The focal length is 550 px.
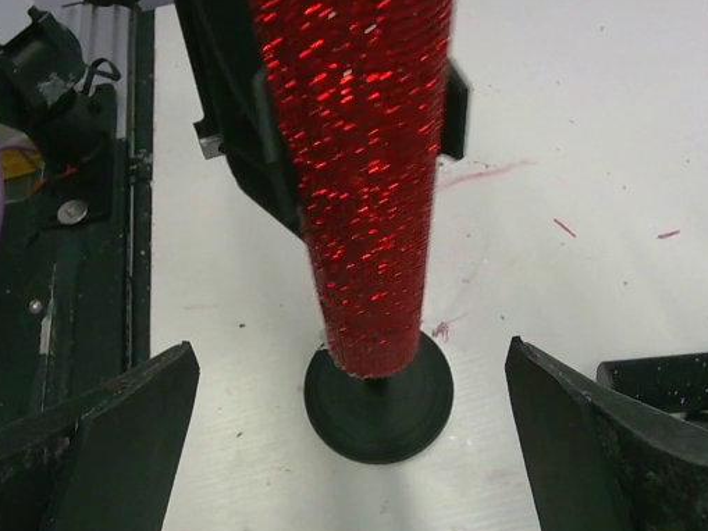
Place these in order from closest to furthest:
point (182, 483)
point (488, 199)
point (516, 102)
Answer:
point (182, 483)
point (488, 199)
point (516, 102)

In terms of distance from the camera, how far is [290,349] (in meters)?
0.433

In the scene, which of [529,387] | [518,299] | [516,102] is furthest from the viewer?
[516,102]

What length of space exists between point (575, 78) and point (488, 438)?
390mm

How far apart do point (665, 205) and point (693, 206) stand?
0.023 metres

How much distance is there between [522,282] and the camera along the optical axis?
0.440 meters

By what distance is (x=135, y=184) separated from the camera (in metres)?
0.558

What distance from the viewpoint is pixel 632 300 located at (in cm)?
42.0

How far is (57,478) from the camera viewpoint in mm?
84

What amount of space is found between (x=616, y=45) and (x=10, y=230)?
0.649 metres

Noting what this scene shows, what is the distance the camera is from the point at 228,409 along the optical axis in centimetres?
41.2

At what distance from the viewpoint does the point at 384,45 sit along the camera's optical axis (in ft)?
0.413

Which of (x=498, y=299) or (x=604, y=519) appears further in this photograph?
(x=498, y=299)

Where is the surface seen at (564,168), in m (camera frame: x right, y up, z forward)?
(0.193, 0.089, 0.499)

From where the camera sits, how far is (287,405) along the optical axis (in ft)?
1.337

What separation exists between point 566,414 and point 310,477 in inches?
12.10

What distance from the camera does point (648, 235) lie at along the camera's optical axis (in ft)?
1.475

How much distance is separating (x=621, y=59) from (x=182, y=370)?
59.2cm

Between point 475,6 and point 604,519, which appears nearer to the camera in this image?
point 604,519

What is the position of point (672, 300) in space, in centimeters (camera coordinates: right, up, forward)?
(24.9, -2.8, 41.5)

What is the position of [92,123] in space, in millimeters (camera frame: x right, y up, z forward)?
(-261, 142, 556)

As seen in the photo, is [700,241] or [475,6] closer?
[700,241]

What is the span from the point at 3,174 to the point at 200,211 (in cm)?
22.7
